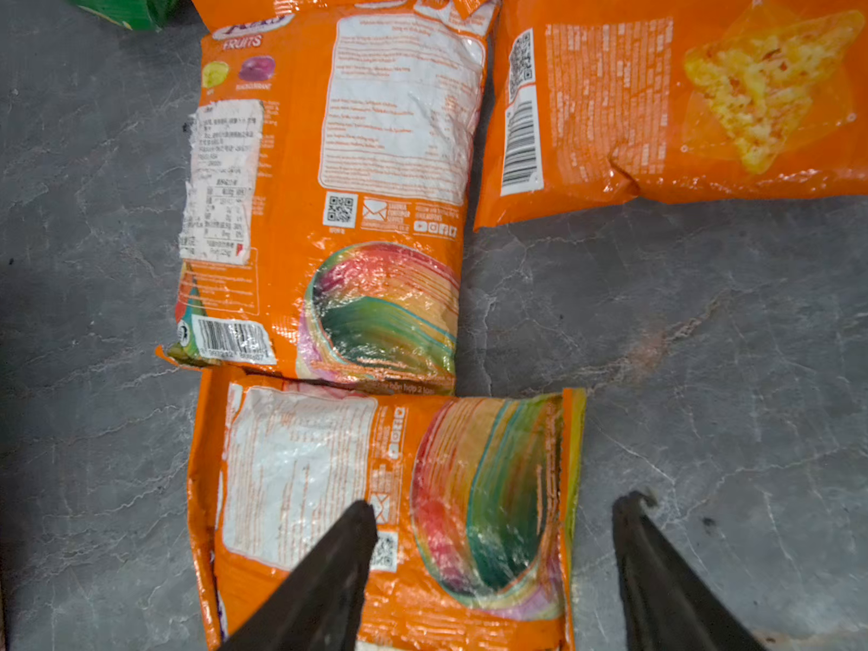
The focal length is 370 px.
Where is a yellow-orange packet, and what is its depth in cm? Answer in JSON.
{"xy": [343, 93], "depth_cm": 13.6}
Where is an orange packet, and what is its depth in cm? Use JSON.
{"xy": [463, 468], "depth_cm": 12.3}
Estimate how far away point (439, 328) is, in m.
0.139
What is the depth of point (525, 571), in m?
0.119
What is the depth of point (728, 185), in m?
0.113
